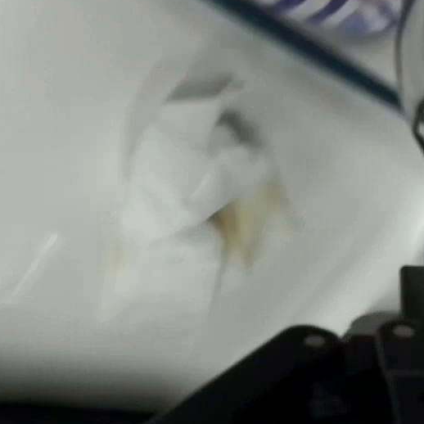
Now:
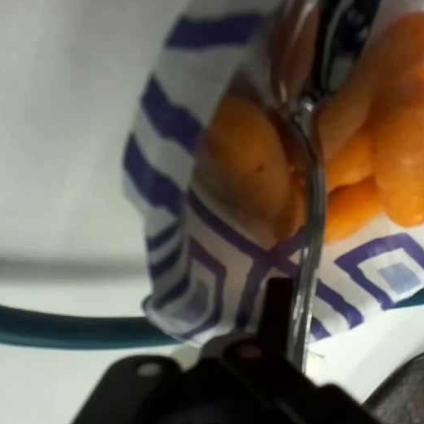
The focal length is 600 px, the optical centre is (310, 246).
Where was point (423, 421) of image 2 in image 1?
hidden
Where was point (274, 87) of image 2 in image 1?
out of view
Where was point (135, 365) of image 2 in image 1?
on the gripper
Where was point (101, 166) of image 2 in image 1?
out of view
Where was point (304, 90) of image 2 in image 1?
out of view
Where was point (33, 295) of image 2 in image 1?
out of view
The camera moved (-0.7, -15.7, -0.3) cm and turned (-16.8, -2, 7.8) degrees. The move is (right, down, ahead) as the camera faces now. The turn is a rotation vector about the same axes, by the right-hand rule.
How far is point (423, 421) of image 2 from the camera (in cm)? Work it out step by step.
In image 1: hidden, so can't triangulate
Estimated depth ~ 35.8 cm
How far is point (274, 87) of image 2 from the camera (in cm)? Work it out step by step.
In image 1: out of view, so can't triangulate
Estimated depth ~ 13.9 cm
